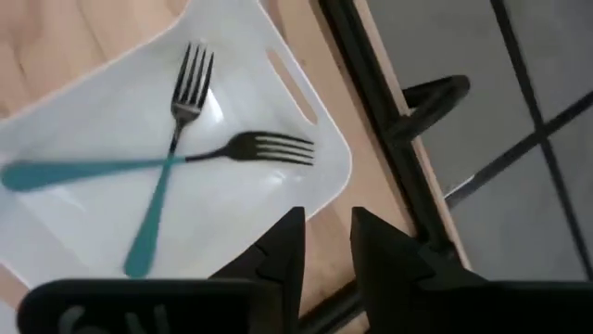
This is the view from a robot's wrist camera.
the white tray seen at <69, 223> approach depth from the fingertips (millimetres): 85
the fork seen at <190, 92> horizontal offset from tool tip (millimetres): 96 to the left
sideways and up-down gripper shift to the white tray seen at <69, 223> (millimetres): 174 to the left, 54 down
